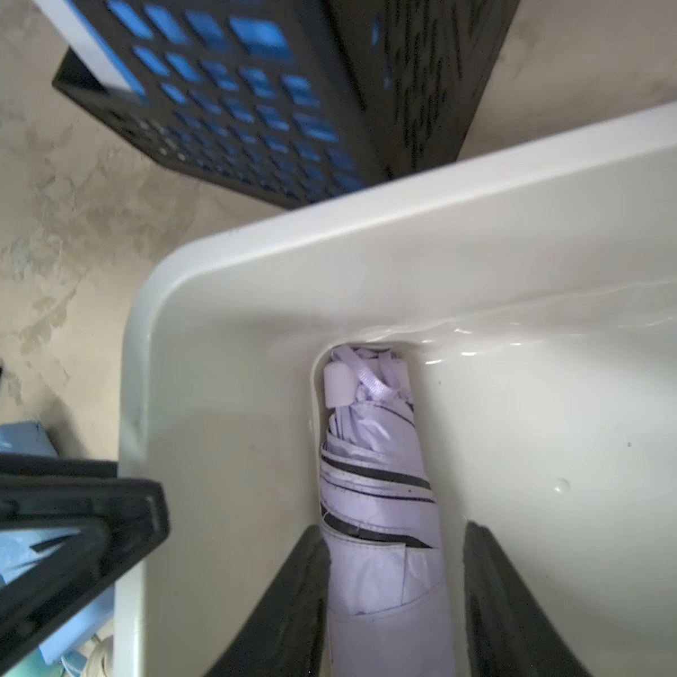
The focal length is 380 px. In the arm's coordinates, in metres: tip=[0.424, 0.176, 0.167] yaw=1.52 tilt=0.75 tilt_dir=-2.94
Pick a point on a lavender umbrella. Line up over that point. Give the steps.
Lavender umbrella: at (377, 459)
Where the gripper would land: (451, 490)
Gap right in the picture ≈ -0.033 m
Gap up in the picture ≈ 0.017 m
Picture right, in the arm's axes = (cos(yaw), sin(yaw)) = (cos(1.52), sin(1.52)) = (0.051, 0.999)
Picture up, in the arm's axes = (-sin(yaw), cos(yaw)) = (-0.999, 0.051)
Move = gap right × picture right + gap up × picture up = -0.033 × (0.051, 0.999) + 0.017 × (-0.999, 0.051) = (-0.019, -0.032) m
Target = tip + move = (0.424, 0.176) + (-0.019, -0.032) = (0.405, 0.144) m
Length of the move = √((-0.019)² + (-0.032)²) = 0.037 m
Already lined up (within 0.02 m)? 0.037 ≥ 0.02, so no
